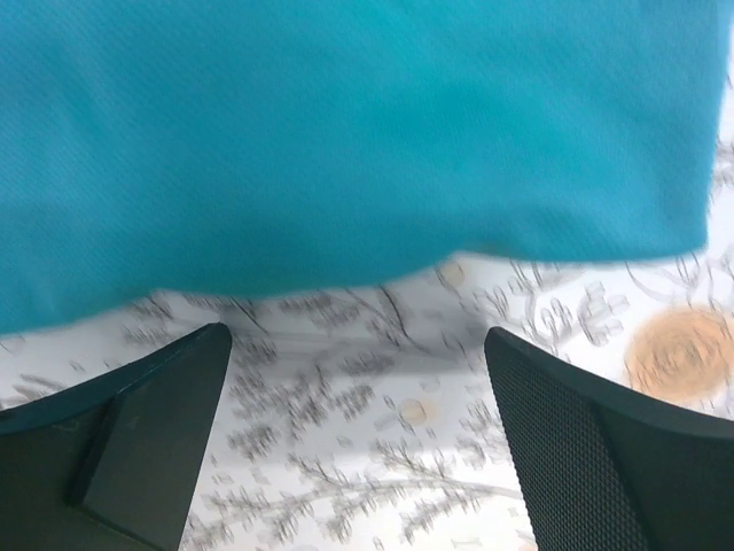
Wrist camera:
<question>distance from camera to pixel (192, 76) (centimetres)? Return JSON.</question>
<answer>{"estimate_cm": 11.7}</answer>
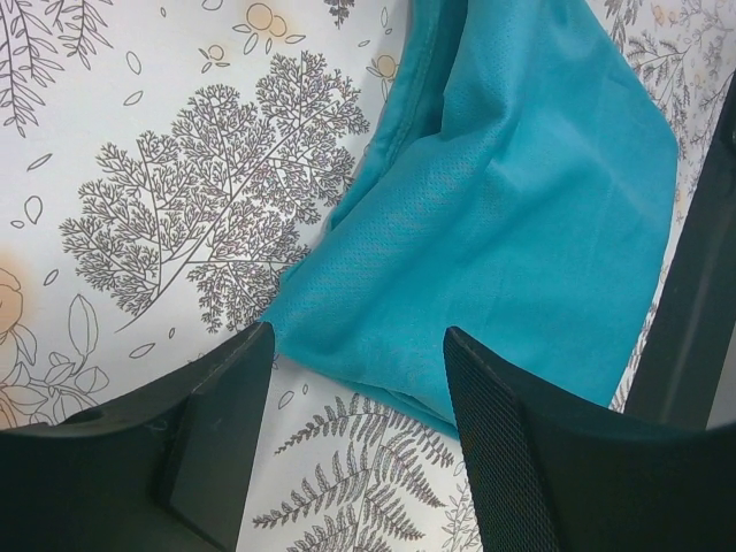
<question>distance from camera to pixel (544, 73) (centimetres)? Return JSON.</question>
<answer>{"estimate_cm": 22.0}</answer>
